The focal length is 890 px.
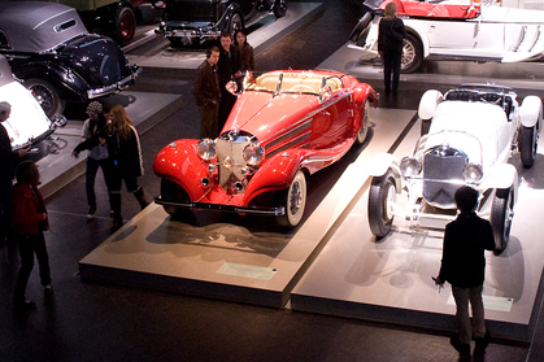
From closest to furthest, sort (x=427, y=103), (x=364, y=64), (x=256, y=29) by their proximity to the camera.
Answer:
1. (x=427, y=103)
2. (x=364, y=64)
3. (x=256, y=29)

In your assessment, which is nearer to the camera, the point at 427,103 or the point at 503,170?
the point at 503,170

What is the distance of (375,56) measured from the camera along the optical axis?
1560cm

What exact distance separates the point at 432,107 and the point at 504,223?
2698 millimetres

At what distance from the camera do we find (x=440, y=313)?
7.52 meters

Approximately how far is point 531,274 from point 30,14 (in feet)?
28.7

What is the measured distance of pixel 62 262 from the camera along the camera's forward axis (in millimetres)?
8868

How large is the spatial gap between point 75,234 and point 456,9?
7.75 m

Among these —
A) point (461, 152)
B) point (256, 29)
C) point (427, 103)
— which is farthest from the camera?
point (256, 29)

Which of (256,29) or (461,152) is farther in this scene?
(256,29)

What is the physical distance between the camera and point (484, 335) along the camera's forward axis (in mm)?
7309

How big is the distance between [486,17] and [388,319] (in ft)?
26.0

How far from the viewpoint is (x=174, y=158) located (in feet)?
30.2

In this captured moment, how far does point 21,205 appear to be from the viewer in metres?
7.80

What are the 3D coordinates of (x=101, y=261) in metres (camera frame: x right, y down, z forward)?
(-1.62, 0.76, 8.52)

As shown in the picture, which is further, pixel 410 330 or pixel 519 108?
pixel 519 108

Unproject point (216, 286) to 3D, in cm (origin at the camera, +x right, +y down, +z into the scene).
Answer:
(-50, 93, 810)

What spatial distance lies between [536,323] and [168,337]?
303 centimetres

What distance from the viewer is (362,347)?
7341 millimetres

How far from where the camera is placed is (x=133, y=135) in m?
9.39

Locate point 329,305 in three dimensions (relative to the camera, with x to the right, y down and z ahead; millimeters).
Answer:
(483, 1054, 7790)

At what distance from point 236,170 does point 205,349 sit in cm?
239

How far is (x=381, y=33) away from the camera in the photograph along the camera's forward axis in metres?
13.4
